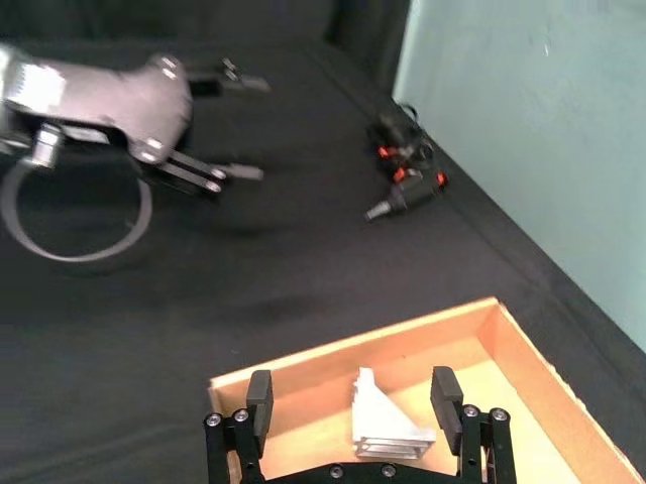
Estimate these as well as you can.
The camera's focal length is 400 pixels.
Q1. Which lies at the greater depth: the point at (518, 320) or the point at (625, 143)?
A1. The point at (625, 143).

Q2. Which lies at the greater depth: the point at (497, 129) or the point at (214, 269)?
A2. The point at (497, 129).

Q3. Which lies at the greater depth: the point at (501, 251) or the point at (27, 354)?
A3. The point at (501, 251).

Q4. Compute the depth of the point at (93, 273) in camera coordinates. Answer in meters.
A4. Around 0.295 metres.

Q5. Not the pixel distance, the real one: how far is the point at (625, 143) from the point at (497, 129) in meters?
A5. Around 0.235 metres.

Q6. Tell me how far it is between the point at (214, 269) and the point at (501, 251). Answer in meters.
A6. Around 0.265 metres.

